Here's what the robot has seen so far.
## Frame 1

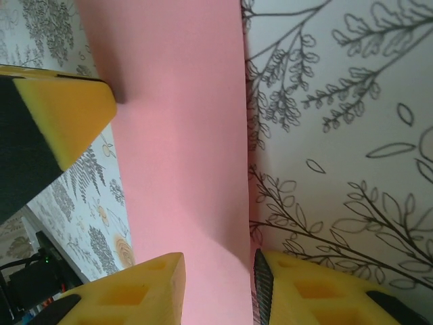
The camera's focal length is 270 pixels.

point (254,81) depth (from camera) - 7.5cm.
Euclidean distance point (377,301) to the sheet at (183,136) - 8.0cm.
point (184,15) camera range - 8.5cm.
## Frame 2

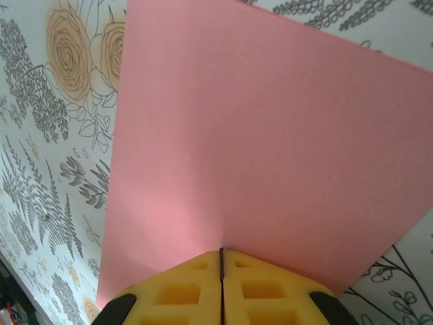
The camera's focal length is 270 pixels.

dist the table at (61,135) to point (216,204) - 11.0cm.
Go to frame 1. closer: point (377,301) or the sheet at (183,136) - Point (377,301).
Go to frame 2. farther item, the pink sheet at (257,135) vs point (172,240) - Point (172,240).
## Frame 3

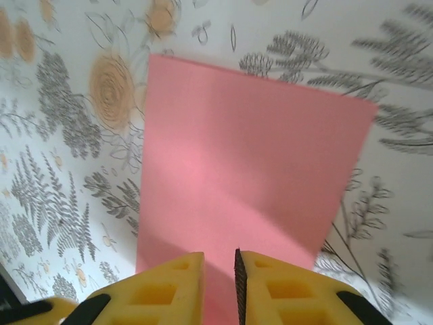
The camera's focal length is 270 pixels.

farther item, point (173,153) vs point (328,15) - Point (173,153).
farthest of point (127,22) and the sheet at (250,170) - Point (127,22).
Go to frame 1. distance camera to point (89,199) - 22.2cm.
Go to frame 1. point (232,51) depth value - 7.7cm.
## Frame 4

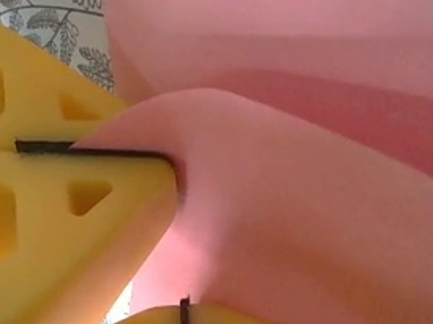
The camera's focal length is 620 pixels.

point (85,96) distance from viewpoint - 8.6cm.
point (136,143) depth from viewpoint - 8.4cm.
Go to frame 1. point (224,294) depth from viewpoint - 12.1cm.
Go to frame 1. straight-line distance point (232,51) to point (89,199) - 19.4cm.
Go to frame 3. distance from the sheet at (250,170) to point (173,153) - 4.3cm.
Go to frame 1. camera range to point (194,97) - 9.4cm.
